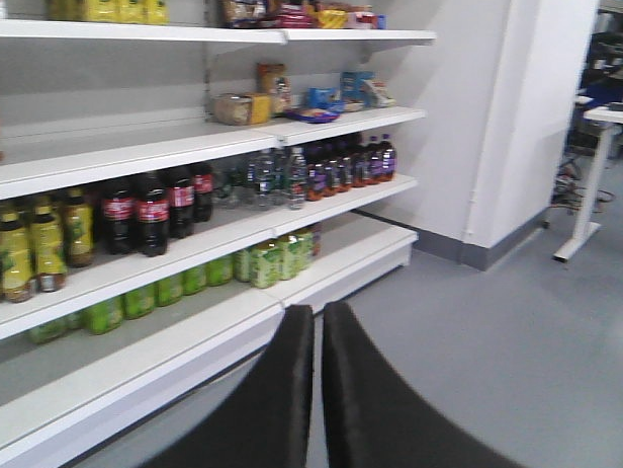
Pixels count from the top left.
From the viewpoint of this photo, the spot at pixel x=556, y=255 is 8.2 feet away.
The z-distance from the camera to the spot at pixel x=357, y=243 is 7.0 feet.
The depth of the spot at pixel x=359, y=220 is 7.9 feet.
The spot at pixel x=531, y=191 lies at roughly 8.5 feet from the camera.
